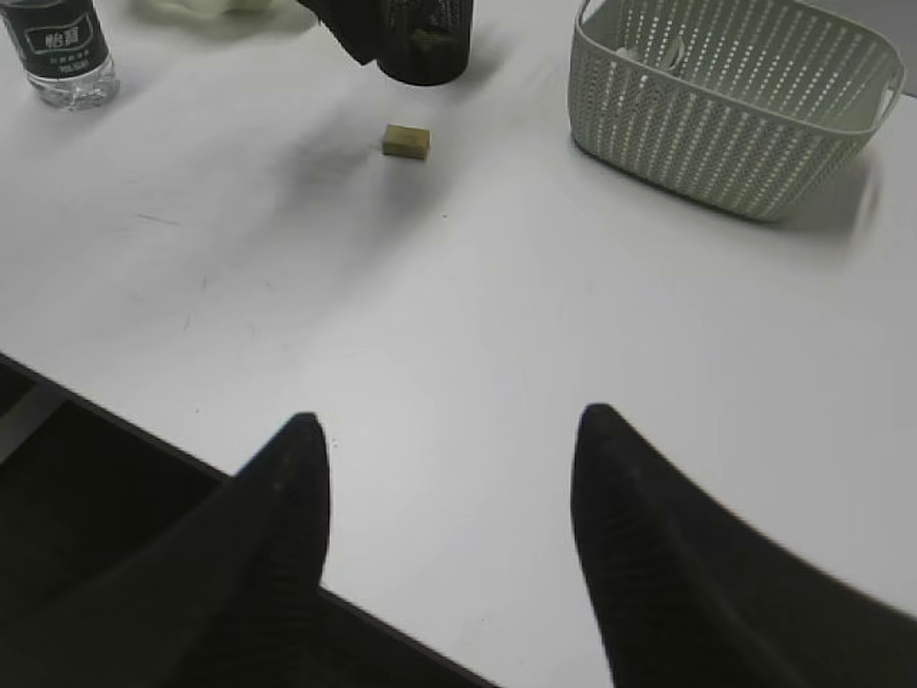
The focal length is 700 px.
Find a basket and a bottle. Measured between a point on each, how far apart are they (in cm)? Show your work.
Basket: pixel (737, 103), depth ~ 42.4 cm
Bottle: pixel (55, 35), depth ~ 46.7 cm
Offset in the image plane ~ 43.7 cm
Depth offset = 46.7 - 42.4 = 4.3 cm
Distance = sqrt(offset in the image plane**2 + depth offset**2) = sqrt(43.7**2 + 4.3**2) = 43.9 cm
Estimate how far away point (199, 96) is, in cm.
53.2
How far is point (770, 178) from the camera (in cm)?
45.4
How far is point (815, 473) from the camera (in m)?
0.38
